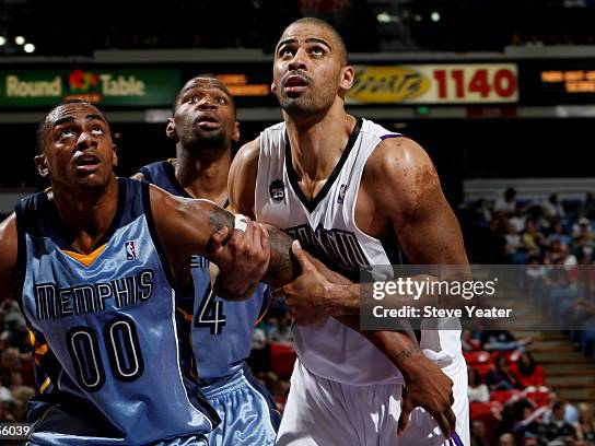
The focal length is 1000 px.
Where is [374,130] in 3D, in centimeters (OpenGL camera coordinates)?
(29, 35, -376)

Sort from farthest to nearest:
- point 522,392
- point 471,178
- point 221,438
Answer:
1. point 471,178
2. point 522,392
3. point 221,438

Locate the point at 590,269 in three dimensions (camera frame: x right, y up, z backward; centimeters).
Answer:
(397, -63, -1350)

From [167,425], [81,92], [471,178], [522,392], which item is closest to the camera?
[167,425]

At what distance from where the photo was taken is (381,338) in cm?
347

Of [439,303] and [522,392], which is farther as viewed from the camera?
[522,392]

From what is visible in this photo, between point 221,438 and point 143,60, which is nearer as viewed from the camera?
point 221,438

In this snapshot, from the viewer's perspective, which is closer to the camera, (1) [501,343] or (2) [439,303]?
(2) [439,303]

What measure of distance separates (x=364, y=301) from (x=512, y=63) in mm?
12458

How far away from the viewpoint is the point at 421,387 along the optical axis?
135 inches

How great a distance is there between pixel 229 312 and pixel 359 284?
1.06m

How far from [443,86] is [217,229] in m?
12.4

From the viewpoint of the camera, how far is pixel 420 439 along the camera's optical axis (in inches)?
142

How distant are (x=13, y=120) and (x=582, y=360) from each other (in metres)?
9.00

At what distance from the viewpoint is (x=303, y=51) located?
3793mm

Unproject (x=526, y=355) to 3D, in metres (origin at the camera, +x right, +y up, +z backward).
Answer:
(2.47, -1.44, -10.74)

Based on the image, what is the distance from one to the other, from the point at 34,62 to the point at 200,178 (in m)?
10.8

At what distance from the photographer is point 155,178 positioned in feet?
15.7

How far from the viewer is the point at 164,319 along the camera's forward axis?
325 cm

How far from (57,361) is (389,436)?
122 cm

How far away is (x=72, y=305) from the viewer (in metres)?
3.17

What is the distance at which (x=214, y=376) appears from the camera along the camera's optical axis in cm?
443

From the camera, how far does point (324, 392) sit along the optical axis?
3.72m
